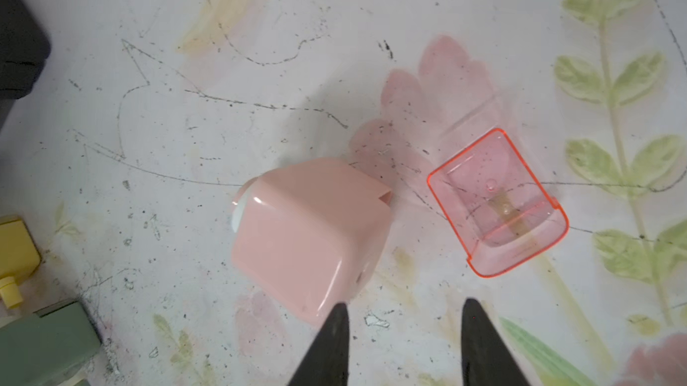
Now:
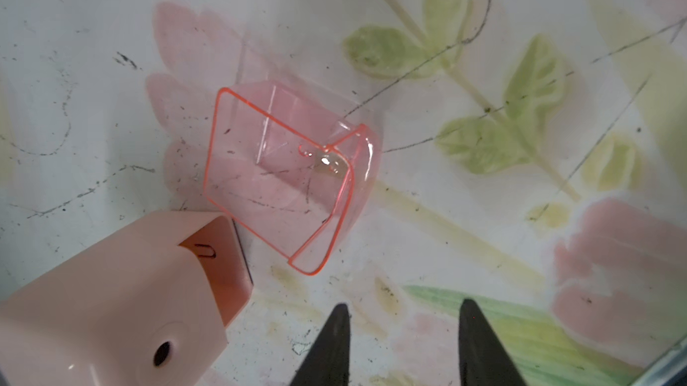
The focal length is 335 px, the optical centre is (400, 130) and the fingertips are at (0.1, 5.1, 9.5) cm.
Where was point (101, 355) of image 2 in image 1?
[349, 257]
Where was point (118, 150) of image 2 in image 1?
[326, 96]
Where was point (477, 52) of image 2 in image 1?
[656, 200]
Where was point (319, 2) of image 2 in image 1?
[568, 108]
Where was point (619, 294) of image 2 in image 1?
out of view
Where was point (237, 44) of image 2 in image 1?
[487, 94]
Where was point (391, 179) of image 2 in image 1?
[543, 240]
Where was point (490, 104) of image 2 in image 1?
[646, 234]
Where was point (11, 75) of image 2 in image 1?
out of view
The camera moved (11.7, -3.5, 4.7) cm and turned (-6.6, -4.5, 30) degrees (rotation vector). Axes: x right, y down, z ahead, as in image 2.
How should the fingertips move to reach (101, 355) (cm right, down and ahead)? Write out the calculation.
Same point in image 1: (349, 257)
Lens distortion: small
Corrected for the turn = (349, 257) rotated by (6.6, 4.5, -30) degrees = (434, 217)
Shift in x = 434 - 101 = 333 px
Pixels from centre = 434 - 400 = 34 px
Depth = (focal length × move right - pixels from centre × move ahead) / shift = (335 × 11.7 - 34 × 4.7) / 333 = (3919.5 - 159.8) / 333 = 3759.7 / 333 = 11.3 cm
Right of the camera ≈ -10.2 cm
Down from the camera ≈ 7.1 cm
From the fingertips = (right, down, depth) - fingertips = (-10.2, 7.1, 11.3) - (0.1, 5.1, 9.5) = (-10.3, 2.0, 1.8) cm
Is that point where the fingertips would close? no
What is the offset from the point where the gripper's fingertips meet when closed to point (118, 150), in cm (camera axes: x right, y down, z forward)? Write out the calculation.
Same point in image 1: (326, 96)
Lens distortion: small
Corrected for the turn = (326, 96) rotated by (6.6, 4.5, -30) degrees = (335, 94)
Shift in x = 335 - 118 = 217 px
Pixels from centre = 335 - 400 = -65 px
Depth = (focal length × move right - pixels from centre × move ahead) / shift = (335 × 11.7 - (-65) × 4.7) / 217 = (3919.5 - (-305.5)) / 217 = 4225 / 217 = 19.5 cm
Right of the camera = (x - centre x) × depth / focal length = (118 - 400) × 19.5 / 335 = -16.4 cm
Down from the camera = (y - centre y) × depth / focal length = (150 - 130) × 19.5 / 335 = 1.2 cm
From the fingertips = (right, down, depth) - fingertips = (-16.4, 1.2, 19.5) - (0.1, 5.1, 9.5) = (-16.5, -3.9, 10.0) cm
Is that point where the fingertips would close? no
